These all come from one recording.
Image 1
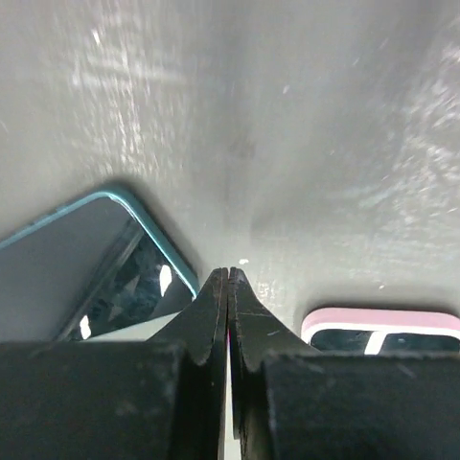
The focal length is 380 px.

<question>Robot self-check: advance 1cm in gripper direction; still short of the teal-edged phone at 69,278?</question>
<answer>Yep.</answer>
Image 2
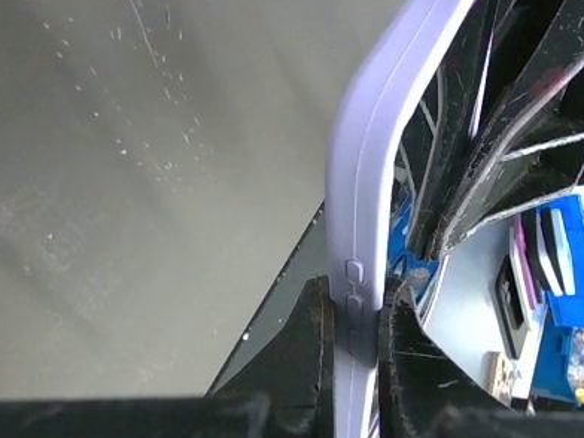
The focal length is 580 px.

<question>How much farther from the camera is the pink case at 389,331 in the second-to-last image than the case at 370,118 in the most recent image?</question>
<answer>6.7cm.</answer>
